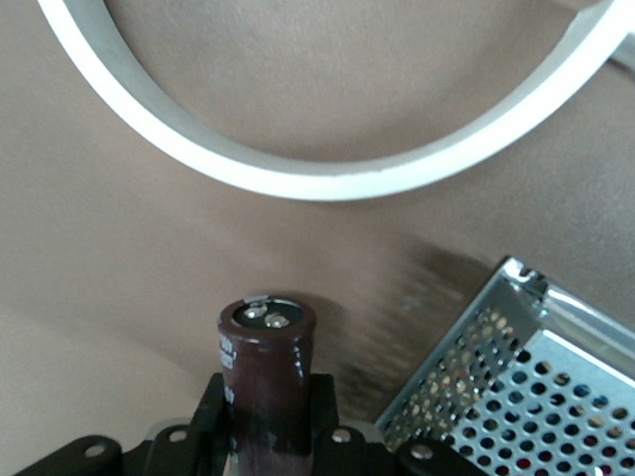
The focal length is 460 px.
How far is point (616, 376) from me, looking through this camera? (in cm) 12.1 cm
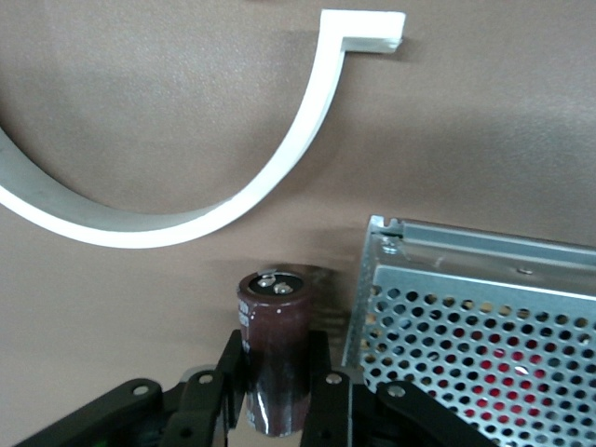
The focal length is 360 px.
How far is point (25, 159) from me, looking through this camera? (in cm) 15.6 cm
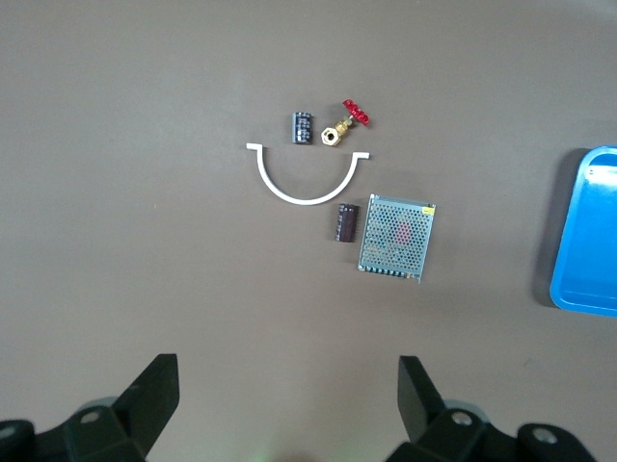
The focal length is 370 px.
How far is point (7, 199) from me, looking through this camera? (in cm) 66.2 cm
